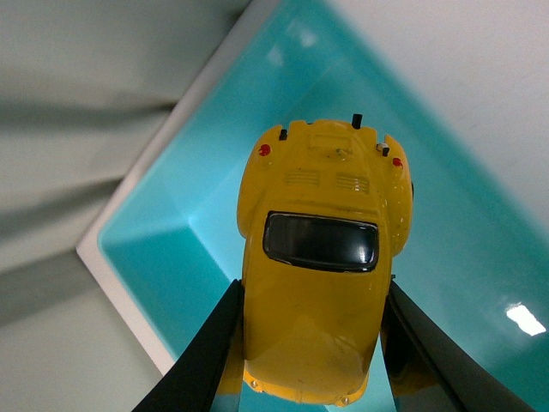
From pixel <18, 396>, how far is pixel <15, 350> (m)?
They're about 0.04 m apart.
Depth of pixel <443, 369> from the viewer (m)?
Its depth is about 0.07 m.
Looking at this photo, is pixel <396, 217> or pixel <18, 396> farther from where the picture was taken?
That would be pixel <18, 396>.
